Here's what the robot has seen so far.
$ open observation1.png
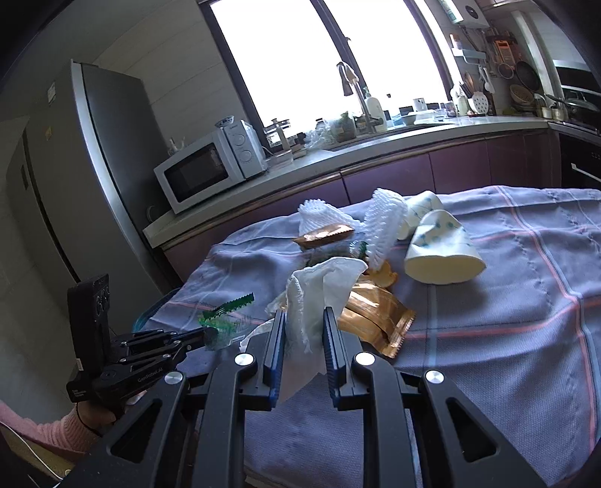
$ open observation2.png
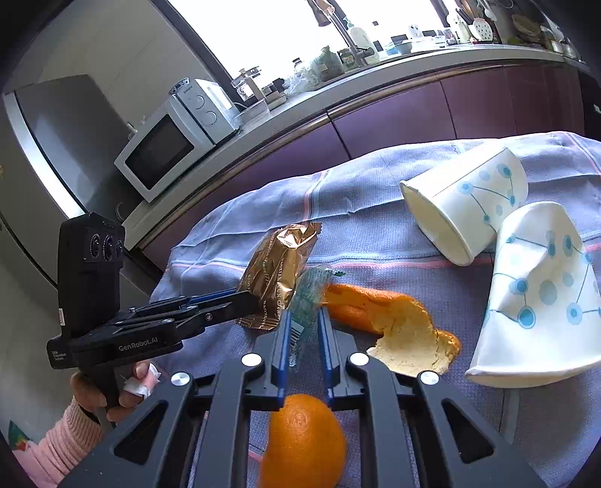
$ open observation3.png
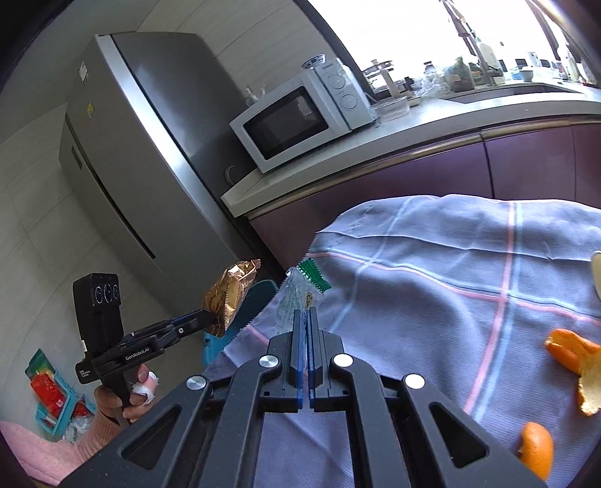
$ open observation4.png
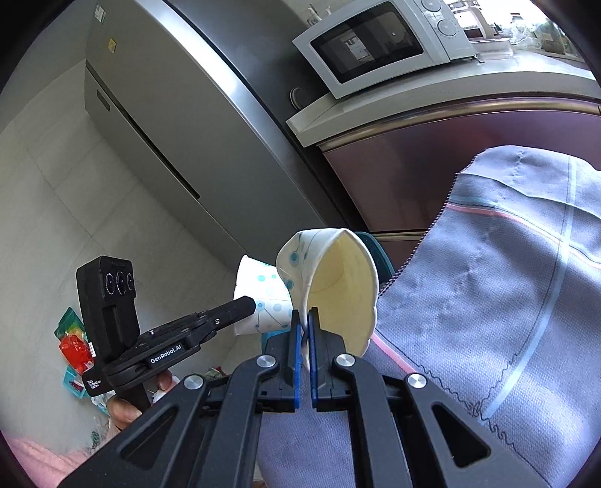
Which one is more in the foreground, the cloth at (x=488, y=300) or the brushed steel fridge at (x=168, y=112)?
The cloth.
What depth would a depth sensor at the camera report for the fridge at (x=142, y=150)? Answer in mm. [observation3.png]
Around 540 mm.
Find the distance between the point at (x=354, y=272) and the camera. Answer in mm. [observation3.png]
Around 266 mm.
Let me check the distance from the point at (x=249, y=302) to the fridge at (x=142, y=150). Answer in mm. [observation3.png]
Around 587 mm.
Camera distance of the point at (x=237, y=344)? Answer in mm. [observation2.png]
Around 168 mm.
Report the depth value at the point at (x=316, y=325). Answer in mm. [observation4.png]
Around 105 mm.
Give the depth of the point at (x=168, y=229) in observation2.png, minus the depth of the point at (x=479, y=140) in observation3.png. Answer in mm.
258 mm.
